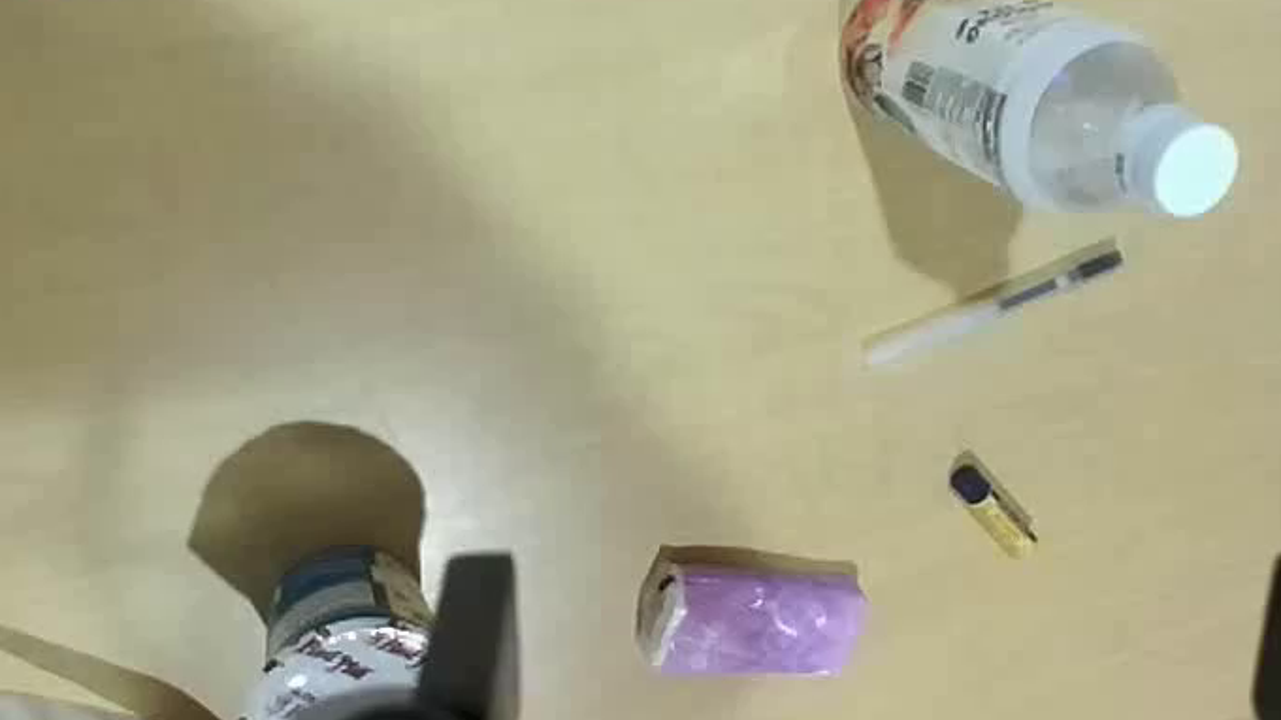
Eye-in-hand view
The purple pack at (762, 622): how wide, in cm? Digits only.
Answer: 6.5
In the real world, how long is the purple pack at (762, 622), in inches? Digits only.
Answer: 4.8
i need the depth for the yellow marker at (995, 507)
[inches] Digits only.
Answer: 29.0
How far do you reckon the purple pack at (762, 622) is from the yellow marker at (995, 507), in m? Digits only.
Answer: 0.143
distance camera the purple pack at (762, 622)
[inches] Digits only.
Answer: 27.8
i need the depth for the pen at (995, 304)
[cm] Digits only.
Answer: 68.3
